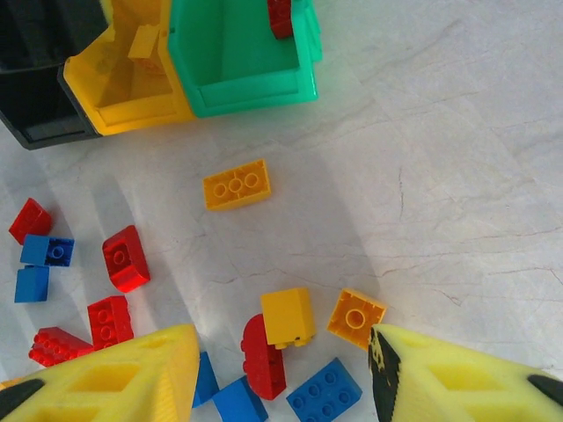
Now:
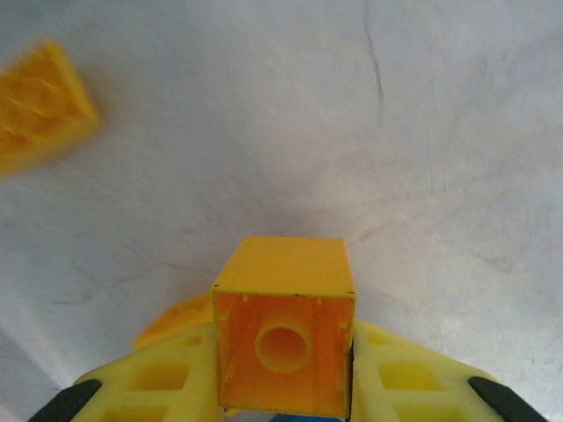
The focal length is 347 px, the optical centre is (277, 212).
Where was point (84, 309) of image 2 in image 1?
[227, 287]
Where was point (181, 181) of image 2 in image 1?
[298, 229]
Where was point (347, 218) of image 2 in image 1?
[378, 262]
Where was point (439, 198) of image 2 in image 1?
[426, 259]
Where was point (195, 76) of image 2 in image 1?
[317, 183]
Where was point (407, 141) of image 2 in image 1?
[412, 229]
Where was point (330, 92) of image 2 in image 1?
[379, 201]
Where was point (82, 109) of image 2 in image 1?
[268, 187]
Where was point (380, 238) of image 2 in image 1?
[393, 275]
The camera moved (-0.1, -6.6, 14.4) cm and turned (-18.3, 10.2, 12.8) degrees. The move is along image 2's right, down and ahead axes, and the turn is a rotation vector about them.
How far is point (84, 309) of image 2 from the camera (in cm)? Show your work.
Same point in image 1: (227, 287)
Lens distortion: small
With the camera's turn undone = (227, 287) rotated by (18.3, -10.2, -12.8) degrees = (170, 193)
Disparity in y = 193 - 309 = -116 px
Pixels from centre = 193 - 212 = -19 px
Depth = (focal length * move down - pixels from centre * move ahead) / disparity = (347 * (-6.6) - (-19) * 14.4) / (-116) = (-2290.2 - (-273.6)) / (-116) = -2016.6 / (-116) = 17.4 cm
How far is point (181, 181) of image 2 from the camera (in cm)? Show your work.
Same point in image 1: (298, 229)
Lens distortion: small
With the camera's turn undone = (298, 229) rotated by (18.3, -10.2, -12.8) degrees = (226, 118)
Disparity in y = 118 - 181 = -63 px
Pixels from centre = 118 - 212 = -94 px
Depth = (focal length * move down - pixels from centre * move ahead) / disparity = (347 * (-6.6) - (-94) * 14.4) / (-63) = (-2290.2 - (-1353.6)) / (-63) = -936.6 / (-63) = 14.9 cm
